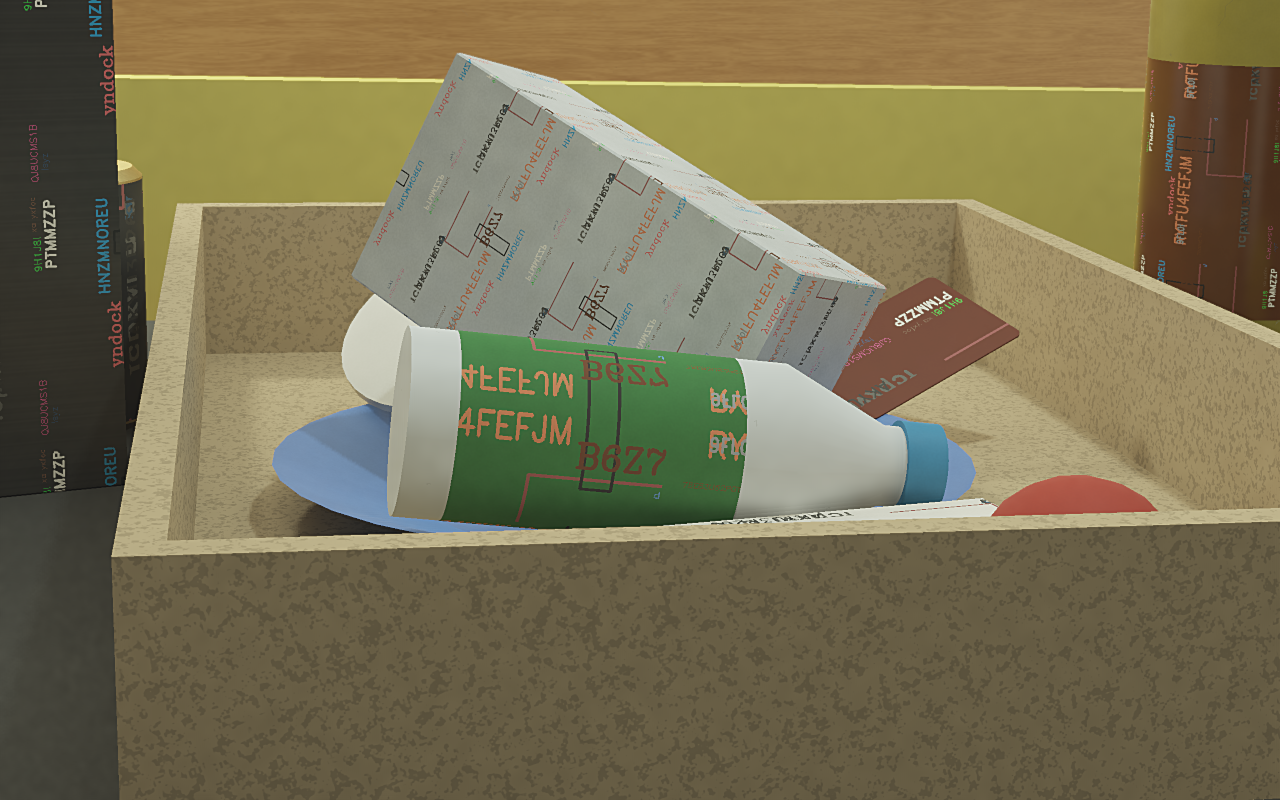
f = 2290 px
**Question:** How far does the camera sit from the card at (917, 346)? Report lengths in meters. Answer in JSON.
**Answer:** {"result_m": 0.950}

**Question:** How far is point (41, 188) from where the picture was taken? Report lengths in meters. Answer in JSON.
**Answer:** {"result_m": 0.844}

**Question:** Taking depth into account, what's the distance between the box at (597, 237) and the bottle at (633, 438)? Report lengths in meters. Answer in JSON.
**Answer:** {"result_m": 0.132}

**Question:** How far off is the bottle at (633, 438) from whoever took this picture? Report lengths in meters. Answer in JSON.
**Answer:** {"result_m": 0.689}

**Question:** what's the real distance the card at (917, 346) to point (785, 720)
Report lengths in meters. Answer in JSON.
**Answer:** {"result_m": 0.403}

